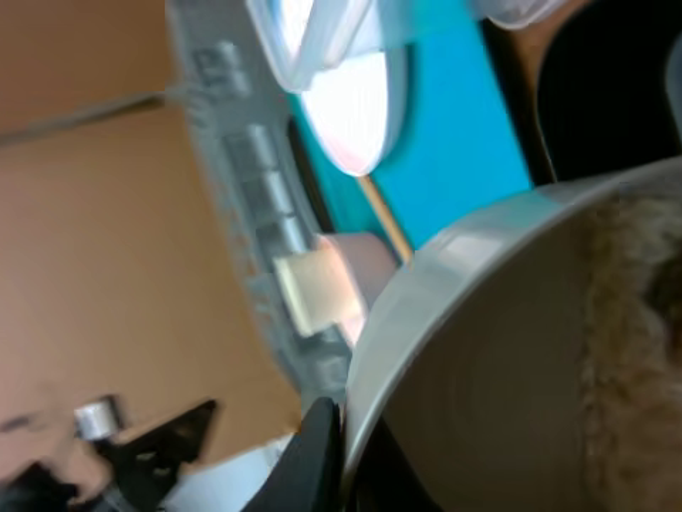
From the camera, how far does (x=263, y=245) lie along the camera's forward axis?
493 mm

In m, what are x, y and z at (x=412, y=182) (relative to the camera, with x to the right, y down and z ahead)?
(0.049, -0.050, 0.315)

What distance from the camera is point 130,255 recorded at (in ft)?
3.30

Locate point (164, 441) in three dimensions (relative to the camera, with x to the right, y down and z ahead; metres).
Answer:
(-0.173, 0.182, 0.451)

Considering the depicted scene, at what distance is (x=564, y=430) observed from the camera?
0.400 feet

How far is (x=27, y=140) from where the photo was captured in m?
0.94

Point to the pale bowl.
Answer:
[489,354]

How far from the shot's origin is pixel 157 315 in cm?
103.3

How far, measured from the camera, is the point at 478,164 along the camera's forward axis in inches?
9.46

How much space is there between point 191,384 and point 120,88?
63.9cm

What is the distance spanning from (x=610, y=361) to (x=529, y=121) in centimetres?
11.9

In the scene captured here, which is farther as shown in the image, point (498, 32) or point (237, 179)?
point (237, 179)

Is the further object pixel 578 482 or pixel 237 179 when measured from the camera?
pixel 237 179

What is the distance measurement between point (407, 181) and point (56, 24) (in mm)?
600

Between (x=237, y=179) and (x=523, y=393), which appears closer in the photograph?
(x=523, y=393)

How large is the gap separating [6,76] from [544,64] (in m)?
0.87

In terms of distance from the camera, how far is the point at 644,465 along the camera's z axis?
0.12 meters

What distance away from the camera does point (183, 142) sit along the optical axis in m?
1.02
